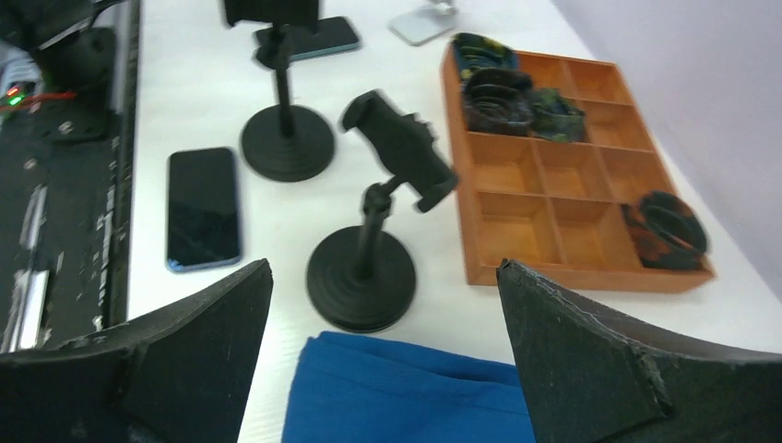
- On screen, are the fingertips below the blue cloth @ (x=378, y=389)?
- no
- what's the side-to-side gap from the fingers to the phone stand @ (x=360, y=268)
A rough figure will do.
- 1 inch to the left
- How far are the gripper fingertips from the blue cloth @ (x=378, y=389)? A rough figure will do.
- around 8 inches
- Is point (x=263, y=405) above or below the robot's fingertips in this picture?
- below
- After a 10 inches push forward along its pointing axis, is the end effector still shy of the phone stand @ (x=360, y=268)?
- no
